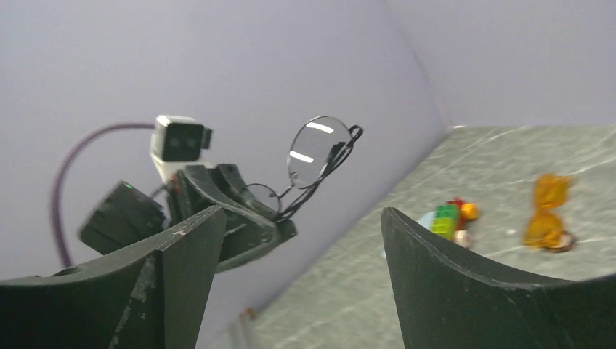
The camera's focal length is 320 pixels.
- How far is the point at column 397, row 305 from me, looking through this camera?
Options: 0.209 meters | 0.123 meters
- 0.123 meters
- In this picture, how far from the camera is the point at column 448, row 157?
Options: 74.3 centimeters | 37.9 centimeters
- 74.3 centimeters
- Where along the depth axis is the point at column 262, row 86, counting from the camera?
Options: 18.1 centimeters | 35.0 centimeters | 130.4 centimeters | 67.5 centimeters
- 67.5 centimeters
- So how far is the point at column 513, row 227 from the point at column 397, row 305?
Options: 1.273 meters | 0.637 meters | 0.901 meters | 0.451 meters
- 0.451 meters
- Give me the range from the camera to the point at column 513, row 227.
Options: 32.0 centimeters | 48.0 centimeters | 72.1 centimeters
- 48.0 centimeters
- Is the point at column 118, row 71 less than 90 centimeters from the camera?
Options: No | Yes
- Yes
